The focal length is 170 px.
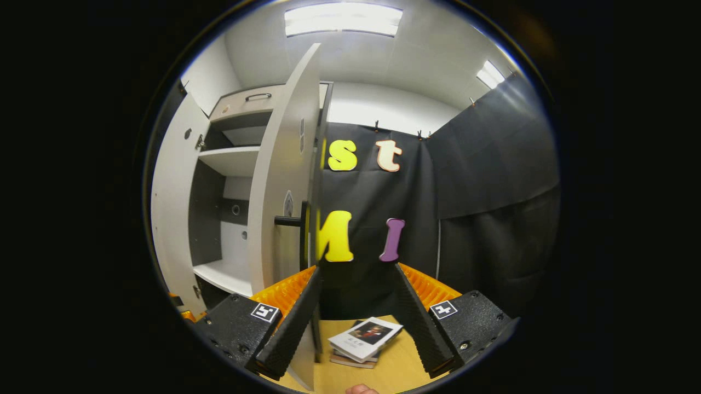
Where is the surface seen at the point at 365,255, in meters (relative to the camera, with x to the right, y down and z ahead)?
(0.088, 0.310, 0.972)

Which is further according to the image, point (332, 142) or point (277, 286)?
point (332, 142)

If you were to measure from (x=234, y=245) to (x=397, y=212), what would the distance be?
38.84 inches

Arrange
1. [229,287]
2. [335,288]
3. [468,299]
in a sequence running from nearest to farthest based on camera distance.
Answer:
[468,299] → [229,287] → [335,288]

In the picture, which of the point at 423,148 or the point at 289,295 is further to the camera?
the point at 423,148

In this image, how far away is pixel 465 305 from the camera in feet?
0.197

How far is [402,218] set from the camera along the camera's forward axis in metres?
1.038

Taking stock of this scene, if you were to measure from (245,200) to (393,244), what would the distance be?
2.958ft

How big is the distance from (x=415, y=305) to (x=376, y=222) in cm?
92.3

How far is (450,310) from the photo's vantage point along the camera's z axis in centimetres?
6.1

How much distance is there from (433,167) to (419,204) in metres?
0.370

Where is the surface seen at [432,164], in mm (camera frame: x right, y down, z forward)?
(609, -388, 1086)

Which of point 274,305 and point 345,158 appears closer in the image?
point 274,305

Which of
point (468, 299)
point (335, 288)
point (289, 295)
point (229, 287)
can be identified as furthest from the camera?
point (335, 288)

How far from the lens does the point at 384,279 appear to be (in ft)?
3.217

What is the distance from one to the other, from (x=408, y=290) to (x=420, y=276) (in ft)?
0.078

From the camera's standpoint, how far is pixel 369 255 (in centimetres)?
97.6

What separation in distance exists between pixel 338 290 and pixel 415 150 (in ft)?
3.998

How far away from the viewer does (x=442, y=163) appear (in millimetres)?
1016

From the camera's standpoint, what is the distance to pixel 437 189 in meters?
1.091

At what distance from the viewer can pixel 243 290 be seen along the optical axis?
0.386 meters

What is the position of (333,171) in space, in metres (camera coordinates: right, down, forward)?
(-0.107, -0.269, 0.979)

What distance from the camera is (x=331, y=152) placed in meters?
0.978
